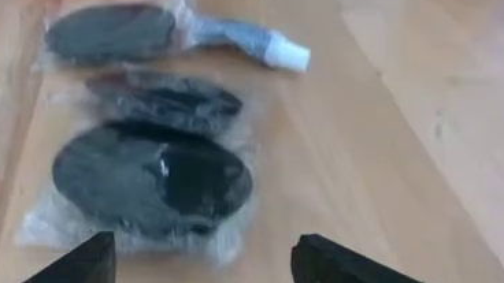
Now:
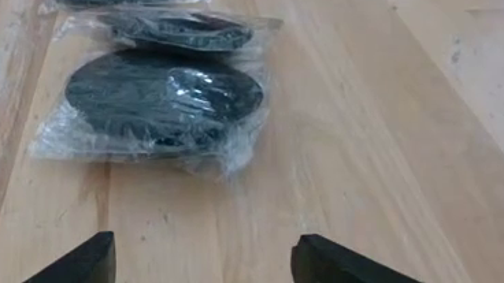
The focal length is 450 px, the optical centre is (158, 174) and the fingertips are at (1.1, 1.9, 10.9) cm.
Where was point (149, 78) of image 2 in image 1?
[138, 158]
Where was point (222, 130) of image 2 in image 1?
[211, 223]
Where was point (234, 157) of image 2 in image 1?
[223, 248]
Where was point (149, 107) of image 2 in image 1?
[138, 193]
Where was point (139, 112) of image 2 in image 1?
[127, 200]
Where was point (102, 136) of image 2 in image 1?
[88, 222]
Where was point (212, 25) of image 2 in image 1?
[203, 97]
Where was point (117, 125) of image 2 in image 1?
[104, 210]
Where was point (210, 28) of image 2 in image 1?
[200, 100]
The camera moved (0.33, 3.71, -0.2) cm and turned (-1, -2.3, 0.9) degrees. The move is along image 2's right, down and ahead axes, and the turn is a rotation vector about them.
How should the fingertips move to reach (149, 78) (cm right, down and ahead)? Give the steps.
Same point in image 1: (138, 158)
Lens distortion: small
Without the rotation = (138, 158) rotated by (1, 2.3, -0.9) degrees = (156, 150)
Shift in y = 150 − 78 = 72 px
Pixels from centre = 150 − 174 = -24 px
Depth = (focal length × move down − pixels from centre × move ahead) ÷ shift = (450 × 3.71 − (-24) × (-0.2)) ÷ 72 = (1669.5 − 4.8) ÷ 72 = 1664.7 ÷ 72 = 23.1 cm
Right of the camera = (x − centre x) × depth ÷ focal length = (149 − 158) × 23.1 ÷ 450 = -0.5 cm
Down from the camera = (y − centre y) × depth ÷ focal length = (78 − 174) × 23.1 ÷ 450 = -4.9 cm
From the fingertips = (right, down, depth) − fingertips = (-0.5, -4.9, 23.1) − (1.1, 1.9, 10.9) = (-1.6, -6.8, 12.2) cm
Between the fingers? no
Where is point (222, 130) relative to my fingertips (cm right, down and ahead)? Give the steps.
Same point in image 1: (211, 223)
Lens distortion: small
Without the rotation = (211, 223) rotated by (1, 2.3, -0.9) degrees = (230, 214)
Shift in y = 214 − 130 = 84 px
Pixels from centre = 214 − 174 = 40 px
Depth = (focal length × move down − pixels from centre × move ahead) ÷ shift = (450 × 3.71 − 40 × (-0.2)) ÷ 84 = (1669.5 − (-8)) ÷ 84 = 1677.5 ÷ 84 = 20.0 cm
Right of the camera = (x − centre x) × depth ÷ focal length = (222 − 158) × 20.0 ÷ 450 = 2.8 cm
Down from the camera = (y − centre y) × depth ÷ focal length = (130 − 174) × 20.0 ÷ 450 = -2.0 cm
From the fingertips = (right, down, depth) − fingertips = (2.8, -2.0, 20.0) − (1.1, 1.9, 10.9) = (1.7, -3.9, 9.1) cm
Between the fingers? no
